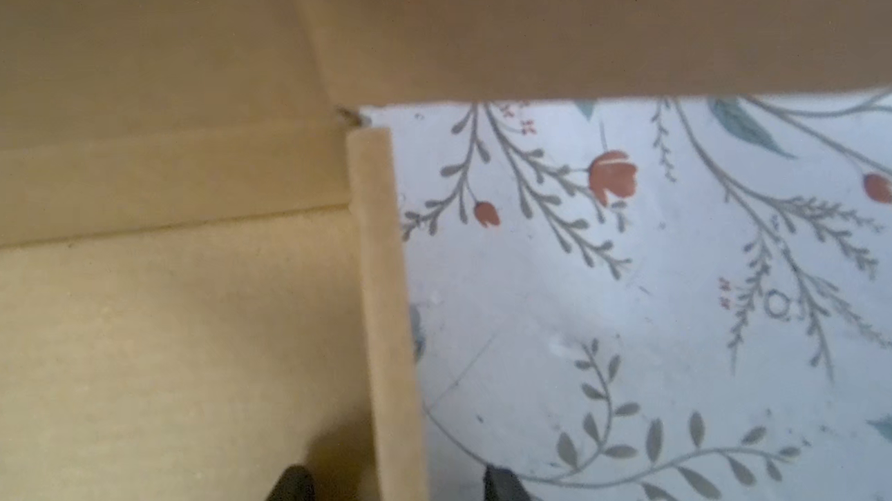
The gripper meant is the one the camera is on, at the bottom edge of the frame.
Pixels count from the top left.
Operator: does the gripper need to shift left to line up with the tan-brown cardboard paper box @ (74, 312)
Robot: yep
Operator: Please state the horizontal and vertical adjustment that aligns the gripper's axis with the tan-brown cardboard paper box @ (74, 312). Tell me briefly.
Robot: It's 7.4 cm to the left and 2.6 cm up.
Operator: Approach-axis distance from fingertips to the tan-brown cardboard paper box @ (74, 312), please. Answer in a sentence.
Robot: The approach-axis offset between the TCP and the tan-brown cardboard paper box @ (74, 312) is 2.3 cm.
